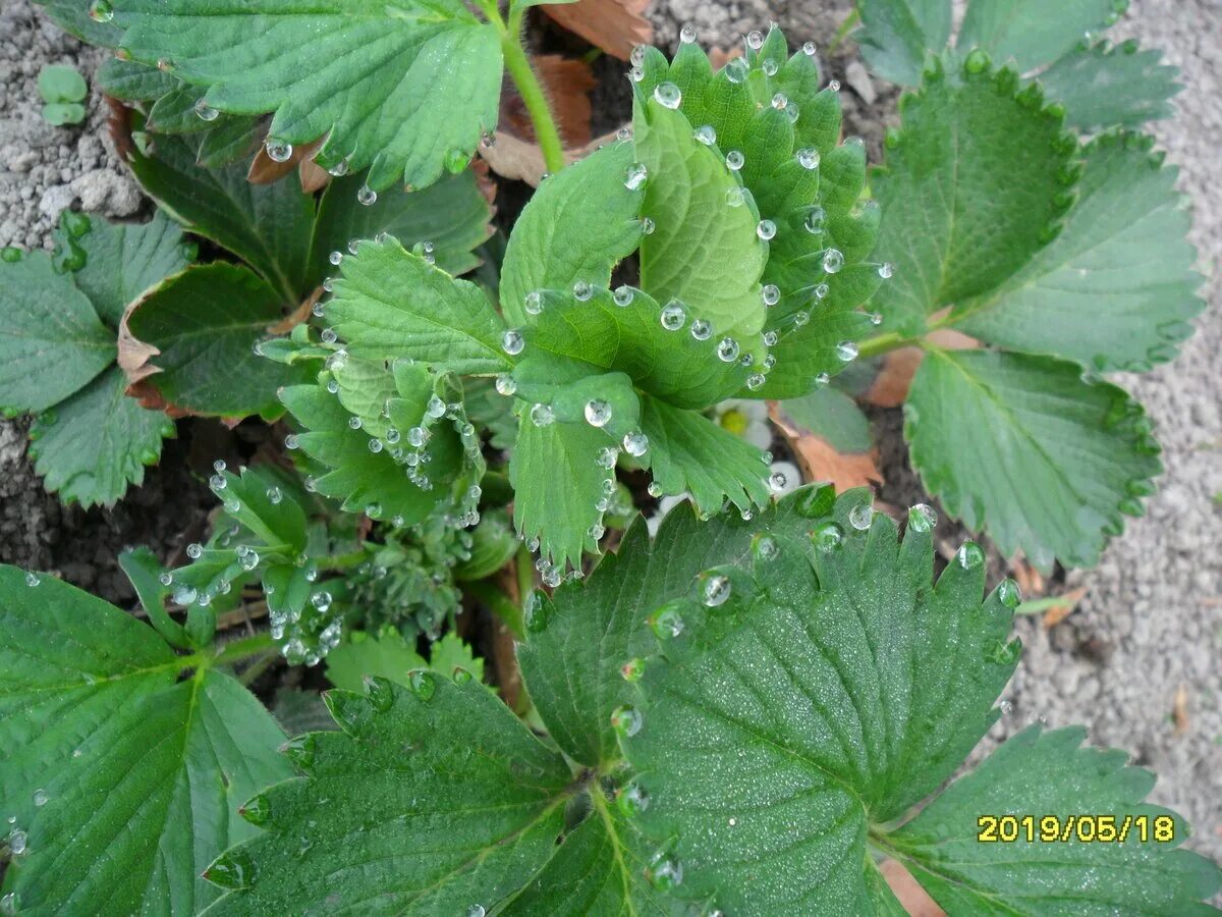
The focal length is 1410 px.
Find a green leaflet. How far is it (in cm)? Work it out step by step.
Location: (966, 190)
Edges: (905, 334), (1015, 74)
Span in pixels = sqrt((1015 - 905)**2 + (334 - 74)**2) = 282 px
True span ~ 4.7 cm
Distance from the camera = focal length * true span / span in pixels = 1410 * 4.7 / 282 = 23.5 cm
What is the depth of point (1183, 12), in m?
0.313
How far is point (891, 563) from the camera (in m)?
0.186
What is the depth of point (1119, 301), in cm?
24.9
